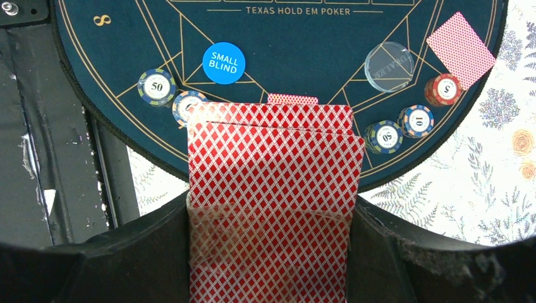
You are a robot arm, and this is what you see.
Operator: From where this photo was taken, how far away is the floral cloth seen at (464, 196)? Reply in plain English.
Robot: Estimated at 37.0 centimeters.
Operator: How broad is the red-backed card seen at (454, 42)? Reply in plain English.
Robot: Close to 8.7 centimeters.
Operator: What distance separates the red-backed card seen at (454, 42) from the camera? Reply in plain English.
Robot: It's 36.2 centimeters away.
